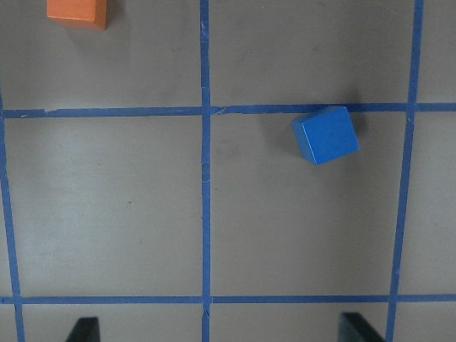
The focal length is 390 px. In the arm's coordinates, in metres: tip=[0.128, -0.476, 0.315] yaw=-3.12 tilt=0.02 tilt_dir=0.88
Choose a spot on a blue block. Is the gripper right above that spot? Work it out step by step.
Blue block: at (325, 135)
Going straight down, the gripper lands at: (203, 199)
Offset right in the picture ≈ 0.126 m
Offset up in the picture ≈ 0.073 m
Picture right, in the arm's axes = (cos(yaw), sin(yaw)) = (cos(-3.12), sin(-3.12)) = (-1.000, -0.022)
Picture up, in the arm's axes = (-sin(yaw), cos(yaw)) = (0.022, -1.000)
Move = offset right × picture right + offset up × picture up = 0.126 × (-1.000, -0.022) + 0.073 × (0.022, -1.000) = (-0.124, -0.076) m
New position = tip + move = (0.128, -0.476) + (-0.124, -0.076) = (0.004, -0.552) m
Length of the move = √((-0.124)² + (-0.076)²) = 0.145 m
Lined up (within 0.02 m)? 0.145 ≥ 0.02, so no
